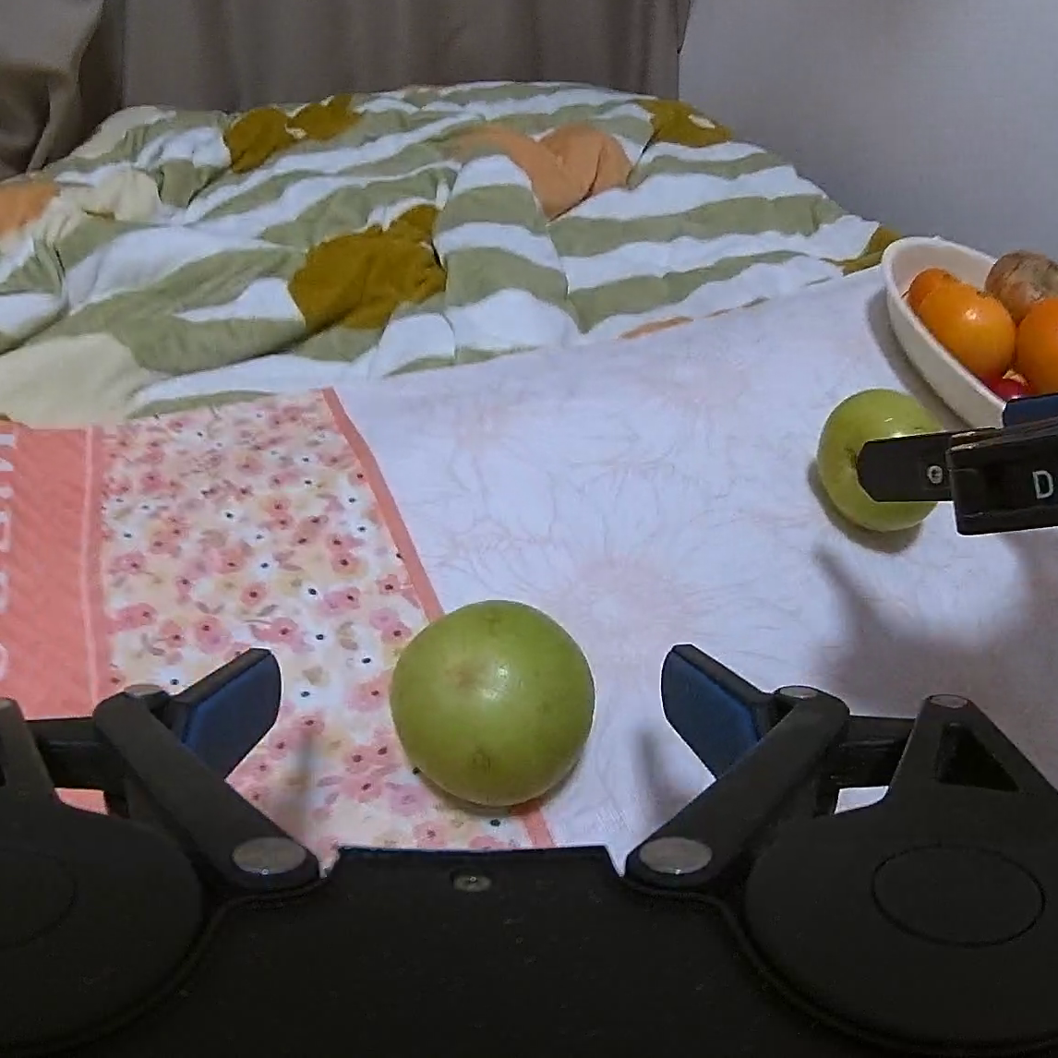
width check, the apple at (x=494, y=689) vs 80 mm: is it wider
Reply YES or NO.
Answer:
NO
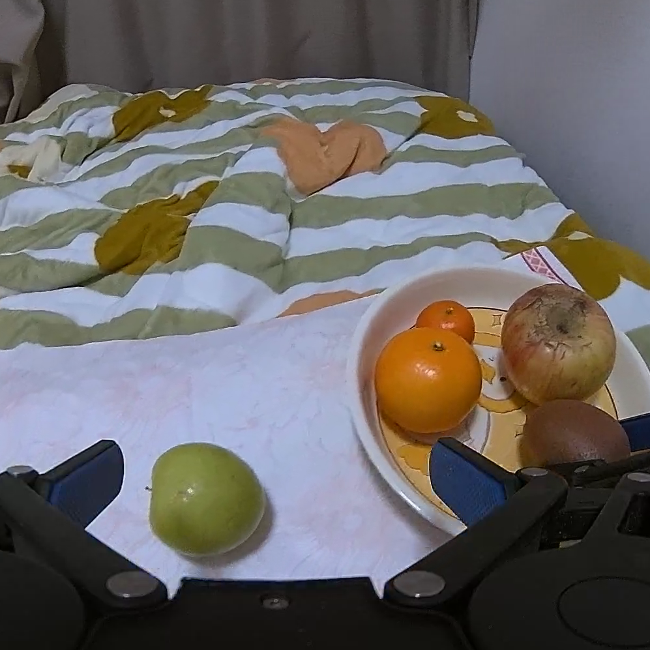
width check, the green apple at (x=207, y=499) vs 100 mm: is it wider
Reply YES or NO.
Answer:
NO
